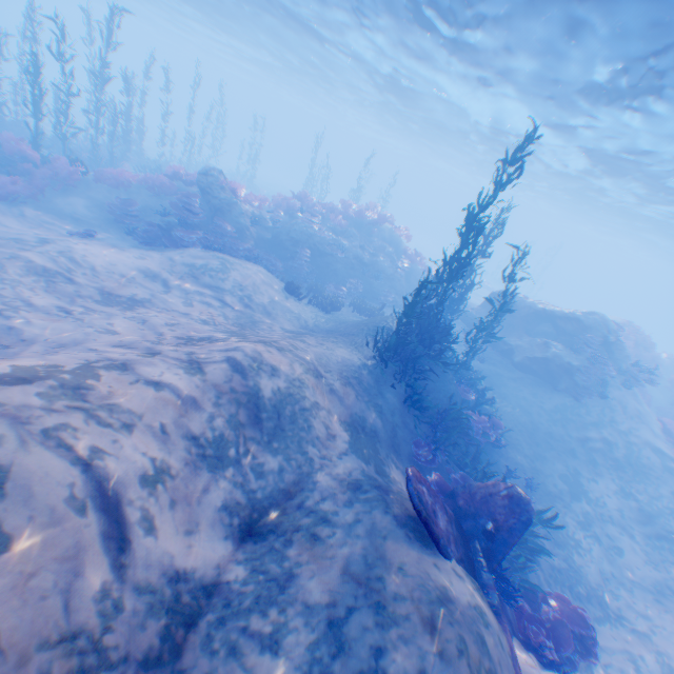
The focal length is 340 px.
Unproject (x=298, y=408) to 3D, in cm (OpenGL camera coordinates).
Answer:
(-74, -136, -646)

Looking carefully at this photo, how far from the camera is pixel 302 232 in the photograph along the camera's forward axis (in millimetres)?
18531

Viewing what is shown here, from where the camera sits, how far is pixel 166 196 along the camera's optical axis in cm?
1695

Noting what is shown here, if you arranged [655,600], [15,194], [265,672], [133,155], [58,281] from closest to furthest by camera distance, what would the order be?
1. [265,672]
2. [58,281]
3. [655,600]
4. [15,194]
5. [133,155]

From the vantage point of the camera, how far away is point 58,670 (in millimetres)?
2807

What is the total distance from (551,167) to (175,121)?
3089 inches

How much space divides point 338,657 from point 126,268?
37.5 ft

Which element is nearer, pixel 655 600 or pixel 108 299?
pixel 108 299

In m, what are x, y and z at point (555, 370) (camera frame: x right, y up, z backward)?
(10.72, -1.63, -16.53)

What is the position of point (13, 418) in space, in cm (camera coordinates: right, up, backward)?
(-317, -80, -330)

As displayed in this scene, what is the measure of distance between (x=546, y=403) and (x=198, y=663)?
16.7 m

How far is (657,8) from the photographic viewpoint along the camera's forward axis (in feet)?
29.1

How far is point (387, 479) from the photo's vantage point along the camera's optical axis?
693 cm

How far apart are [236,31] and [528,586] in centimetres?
4407

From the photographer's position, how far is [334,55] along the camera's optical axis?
25328mm

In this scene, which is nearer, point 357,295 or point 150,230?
point 150,230

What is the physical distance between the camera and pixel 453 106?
976 inches

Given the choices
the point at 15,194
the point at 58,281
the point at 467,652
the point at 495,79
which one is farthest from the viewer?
the point at 495,79

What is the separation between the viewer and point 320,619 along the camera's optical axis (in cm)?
397

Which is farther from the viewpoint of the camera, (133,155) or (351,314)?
(133,155)

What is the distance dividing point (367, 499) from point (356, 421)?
7.68 ft

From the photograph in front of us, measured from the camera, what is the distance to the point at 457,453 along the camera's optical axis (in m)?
10.8

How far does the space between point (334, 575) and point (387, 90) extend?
34048 mm
